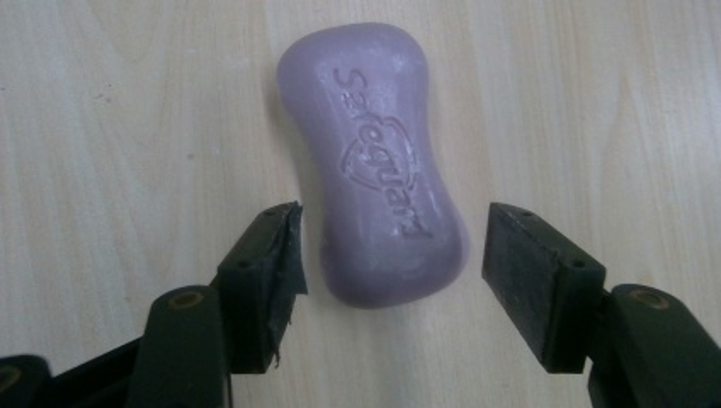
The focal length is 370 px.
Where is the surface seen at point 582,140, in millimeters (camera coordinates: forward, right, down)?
(159, 96, -27)

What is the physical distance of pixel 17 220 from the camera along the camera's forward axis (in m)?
0.124

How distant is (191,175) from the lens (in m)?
0.132

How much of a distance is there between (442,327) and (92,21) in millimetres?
171

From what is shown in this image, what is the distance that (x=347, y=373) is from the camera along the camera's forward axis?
0.142 m

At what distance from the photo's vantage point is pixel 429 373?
0.484ft

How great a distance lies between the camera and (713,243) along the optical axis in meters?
0.171

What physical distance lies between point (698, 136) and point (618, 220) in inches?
2.24

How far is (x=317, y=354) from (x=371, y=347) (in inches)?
0.83

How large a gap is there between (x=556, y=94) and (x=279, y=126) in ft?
0.383

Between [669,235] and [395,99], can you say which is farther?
[669,235]

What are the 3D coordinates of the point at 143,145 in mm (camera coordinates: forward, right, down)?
(130, -76, -21)

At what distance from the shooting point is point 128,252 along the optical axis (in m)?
0.129

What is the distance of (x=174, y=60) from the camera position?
0.432ft

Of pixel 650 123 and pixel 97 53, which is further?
pixel 650 123

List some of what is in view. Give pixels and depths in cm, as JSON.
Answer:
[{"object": "purple waisted soap bar", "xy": [374, 160], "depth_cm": 11.3}]

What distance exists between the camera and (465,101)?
150mm

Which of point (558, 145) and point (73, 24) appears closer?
point (73, 24)
